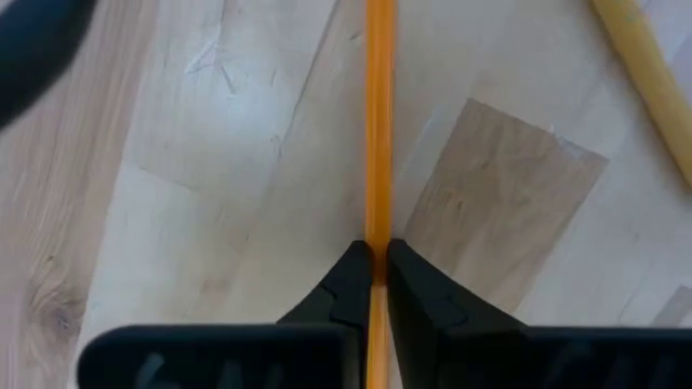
### Along the viewing direction, how far away is the point at x=245, y=165? A rough figure will do.
10 centimetres

### how far is the orange pencil at x=377, y=129 from the point at x=647, y=67 in real life
A rough figure will do.
7 centimetres

### What's the range from the camera to the point at x=476, y=169? A rough figure will do.
9 centimetres

### camera to the orange pencil at x=377, y=129 distance pls
A rough figure will do.
9 centimetres

### What is the depth value of the point at x=431, y=354? A rough figure will do.
6 centimetres

